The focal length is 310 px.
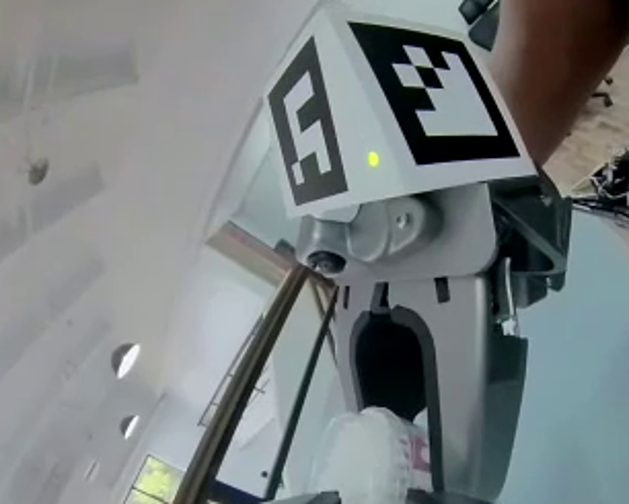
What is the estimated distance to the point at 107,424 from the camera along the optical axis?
188.91 inches

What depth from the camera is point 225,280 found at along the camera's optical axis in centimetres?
467.1

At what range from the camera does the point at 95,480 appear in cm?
423.7

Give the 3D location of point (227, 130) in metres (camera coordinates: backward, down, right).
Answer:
(-3.517, -1.358, -0.970)

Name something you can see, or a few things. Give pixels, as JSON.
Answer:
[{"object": "lid", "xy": [368, 457]}]

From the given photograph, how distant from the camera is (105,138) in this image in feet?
11.035

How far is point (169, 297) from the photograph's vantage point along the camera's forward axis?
4.730 m

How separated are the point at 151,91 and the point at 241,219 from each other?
2.525m

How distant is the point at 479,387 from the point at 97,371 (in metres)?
6.063

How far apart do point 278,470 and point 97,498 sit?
6393 millimetres

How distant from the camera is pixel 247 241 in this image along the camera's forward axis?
517.8 centimetres

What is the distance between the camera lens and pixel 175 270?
4494 millimetres

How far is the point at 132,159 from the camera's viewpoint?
356.8 cm

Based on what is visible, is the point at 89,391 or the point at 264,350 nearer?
the point at 264,350

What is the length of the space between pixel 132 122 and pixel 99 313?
2.866 meters

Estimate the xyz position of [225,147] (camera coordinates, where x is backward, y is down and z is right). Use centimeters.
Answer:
(-362.7, -120.7, -101.7)
